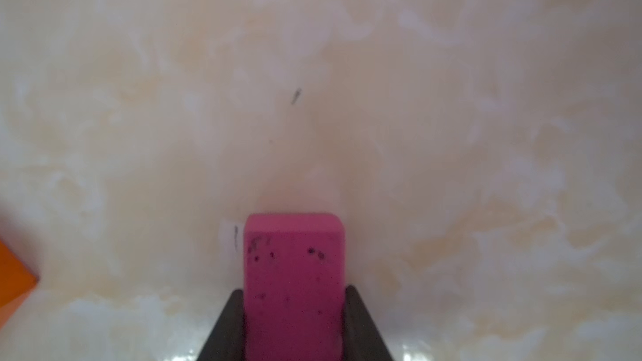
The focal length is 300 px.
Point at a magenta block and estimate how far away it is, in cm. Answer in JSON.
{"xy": [295, 284], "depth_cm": 8.2}
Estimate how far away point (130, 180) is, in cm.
10.0
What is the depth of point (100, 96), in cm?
10.0
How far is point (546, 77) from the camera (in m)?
0.09
